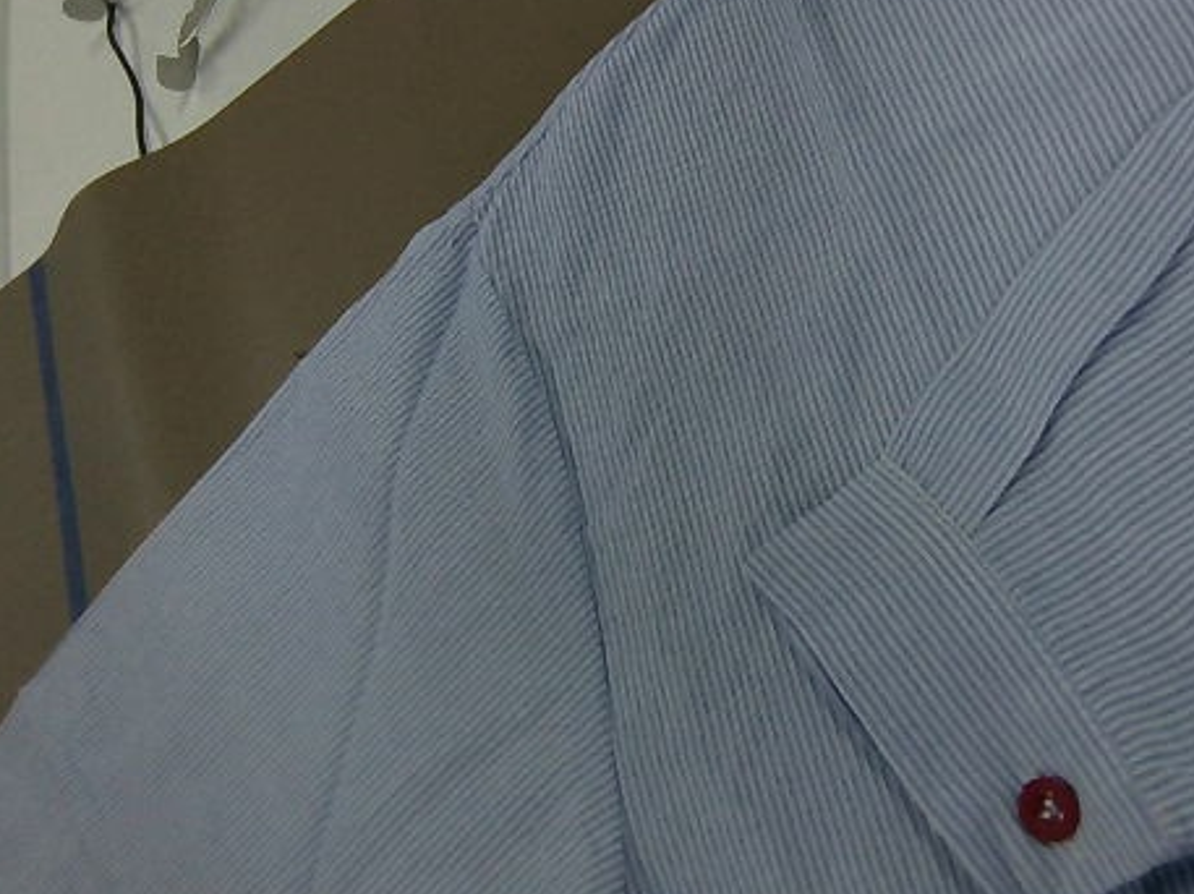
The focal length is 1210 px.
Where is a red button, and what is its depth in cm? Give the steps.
Location: (1046, 806)
Edge pixels: (1048, 777), (1048, 845)
Size in the image = 845 − 777 = 68 px
Real size ≈ 1.3 cm
Distance from the camera = focal length × real size / size in the image = 1210 × 1.3 / 68 = 23.1 cm
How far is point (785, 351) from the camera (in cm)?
31.4
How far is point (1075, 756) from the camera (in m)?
0.252
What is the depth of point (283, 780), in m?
0.356
